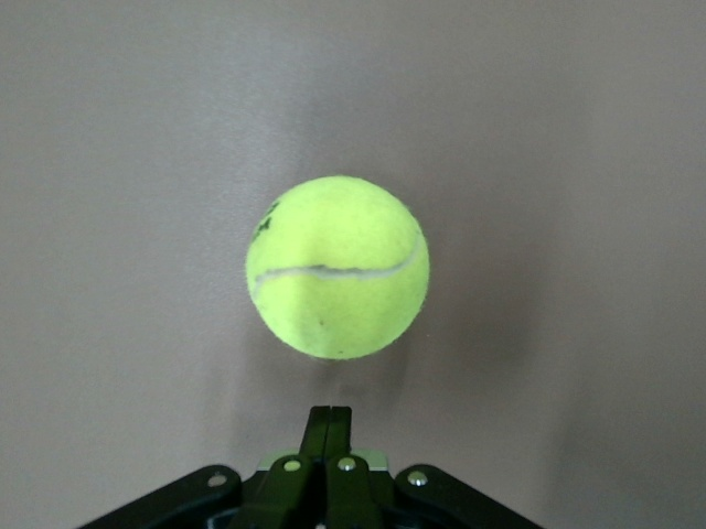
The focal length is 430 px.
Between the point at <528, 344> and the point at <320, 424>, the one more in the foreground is the point at <320, 424>.
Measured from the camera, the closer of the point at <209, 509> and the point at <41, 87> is the point at <209, 509>.
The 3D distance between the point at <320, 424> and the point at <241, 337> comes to two inches.
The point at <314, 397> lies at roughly seven inches from the camera.
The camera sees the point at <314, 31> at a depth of seven inches.
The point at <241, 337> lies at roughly seven inches from the camera.
